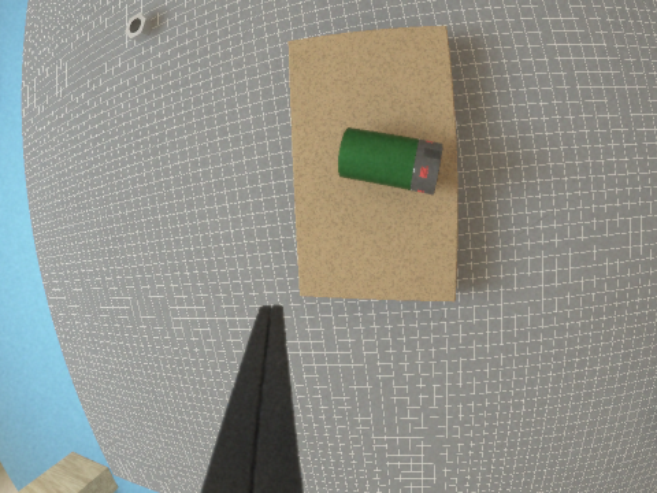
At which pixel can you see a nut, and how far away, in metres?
(136, 23), 0.298 metres

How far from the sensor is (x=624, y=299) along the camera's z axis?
0.768ft

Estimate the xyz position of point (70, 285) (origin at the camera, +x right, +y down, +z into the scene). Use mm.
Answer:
(-331, 50, 395)

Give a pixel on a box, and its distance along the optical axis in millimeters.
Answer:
(362,217), 256 millimeters

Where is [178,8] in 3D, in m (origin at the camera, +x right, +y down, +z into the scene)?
(-0.145, -0.232, 0.290)

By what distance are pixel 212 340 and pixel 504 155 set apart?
0.998 feet

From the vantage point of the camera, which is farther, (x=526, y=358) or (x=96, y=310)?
(x=96, y=310)

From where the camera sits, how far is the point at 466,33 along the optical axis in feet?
0.768

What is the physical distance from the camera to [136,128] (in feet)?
1.065

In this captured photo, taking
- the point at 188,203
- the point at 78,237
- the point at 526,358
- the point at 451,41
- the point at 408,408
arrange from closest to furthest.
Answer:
1. the point at 451,41
2. the point at 526,358
3. the point at 408,408
4. the point at 188,203
5. the point at 78,237

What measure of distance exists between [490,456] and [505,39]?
0.359 metres

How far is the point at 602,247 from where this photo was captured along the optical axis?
234mm

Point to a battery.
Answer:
[390,160]

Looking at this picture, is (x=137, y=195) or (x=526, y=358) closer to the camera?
(x=526, y=358)

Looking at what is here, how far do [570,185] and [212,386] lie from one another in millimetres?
376

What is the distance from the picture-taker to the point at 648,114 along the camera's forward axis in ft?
0.667

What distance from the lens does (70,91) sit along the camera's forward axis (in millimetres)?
344

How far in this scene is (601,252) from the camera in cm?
23.5

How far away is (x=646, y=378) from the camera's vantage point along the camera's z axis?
23.5cm

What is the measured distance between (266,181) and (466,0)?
219 millimetres
